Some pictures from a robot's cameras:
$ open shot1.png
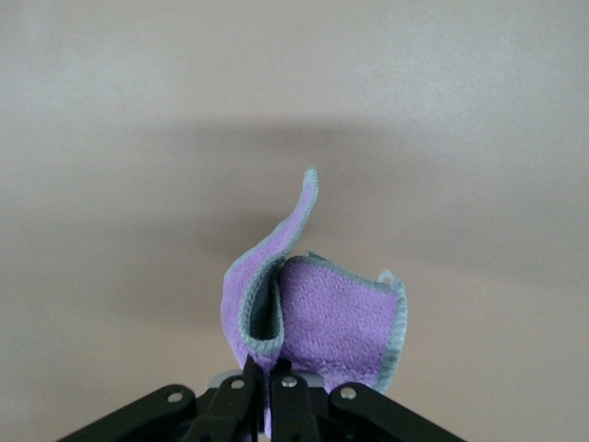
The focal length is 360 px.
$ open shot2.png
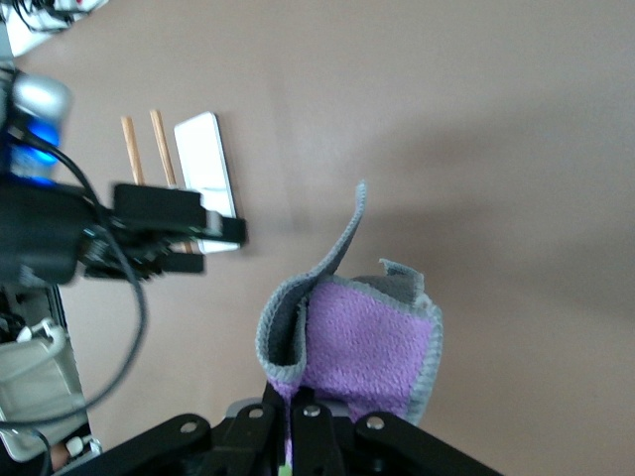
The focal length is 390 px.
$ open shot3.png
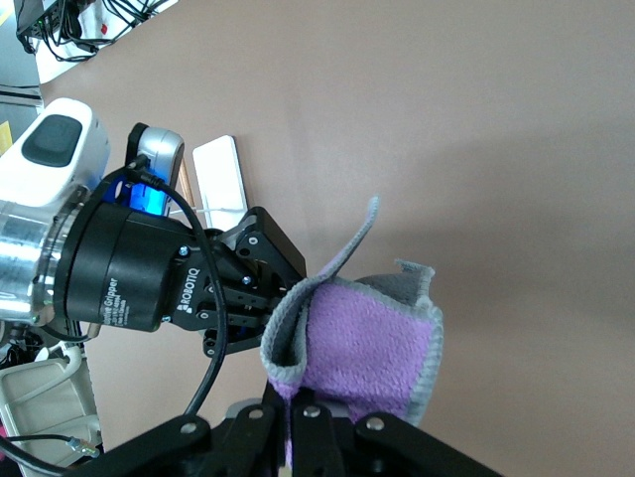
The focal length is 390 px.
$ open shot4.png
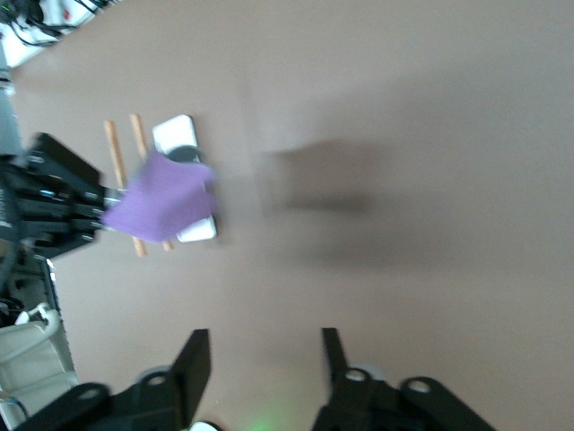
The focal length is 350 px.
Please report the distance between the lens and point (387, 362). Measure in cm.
~52.3 centimeters

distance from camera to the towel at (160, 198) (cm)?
~35.7 centimeters

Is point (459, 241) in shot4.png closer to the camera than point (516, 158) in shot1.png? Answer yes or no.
no

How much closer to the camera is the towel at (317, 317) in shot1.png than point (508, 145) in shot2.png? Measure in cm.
29.2 centimeters

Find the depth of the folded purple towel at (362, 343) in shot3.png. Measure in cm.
~12.9 centimeters

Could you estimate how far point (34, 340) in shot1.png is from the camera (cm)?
~59.0 centimeters

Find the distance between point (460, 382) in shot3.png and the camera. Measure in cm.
~49.8 centimeters

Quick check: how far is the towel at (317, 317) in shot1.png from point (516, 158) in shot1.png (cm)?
~35.2 centimeters

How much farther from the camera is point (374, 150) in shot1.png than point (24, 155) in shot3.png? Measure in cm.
17.7 centimeters

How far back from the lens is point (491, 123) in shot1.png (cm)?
~37.6 centimeters

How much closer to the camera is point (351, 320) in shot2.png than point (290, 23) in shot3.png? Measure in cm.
43.9 centimeters

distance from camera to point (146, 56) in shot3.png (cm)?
~77.1 centimeters

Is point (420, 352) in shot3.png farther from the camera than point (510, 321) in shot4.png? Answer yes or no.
no

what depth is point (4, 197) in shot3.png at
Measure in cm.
~22.0 centimeters

